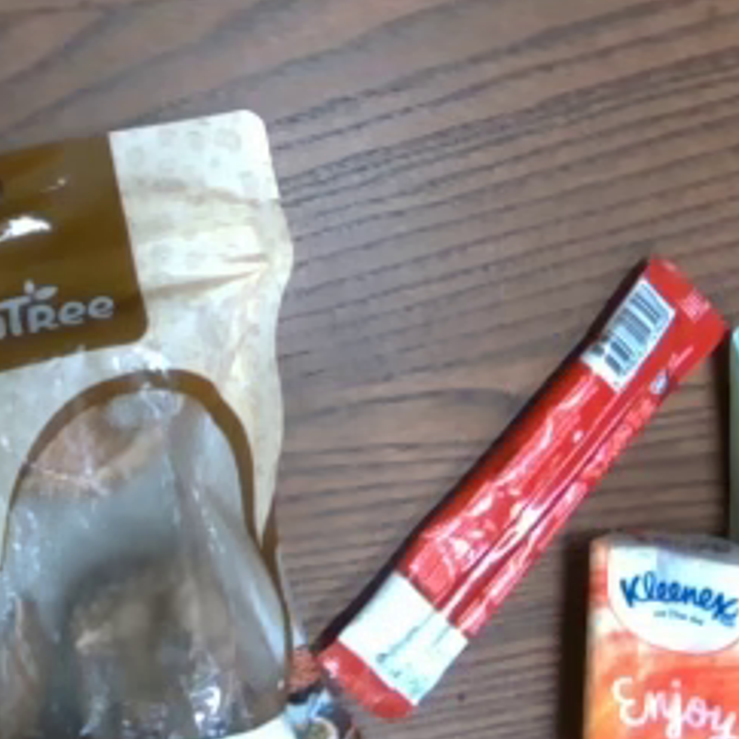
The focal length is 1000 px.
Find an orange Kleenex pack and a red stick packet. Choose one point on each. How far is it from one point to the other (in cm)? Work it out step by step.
Orange Kleenex pack: at (697, 618), depth ~ 26.7 cm
Red stick packet: at (465, 557), depth ~ 28.6 cm
Gap across the image ~ 6.0 cm
Depth gap = 28.6 - 26.7 = 1.9 cm
Straight-line distance = sqrt(gap across the image**2 + depth gap**2) = sqrt(6.0**2 + 1.9**2) = 6.3 cm
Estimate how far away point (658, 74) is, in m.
0.317
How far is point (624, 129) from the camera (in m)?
0.314
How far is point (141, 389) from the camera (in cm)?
25.9
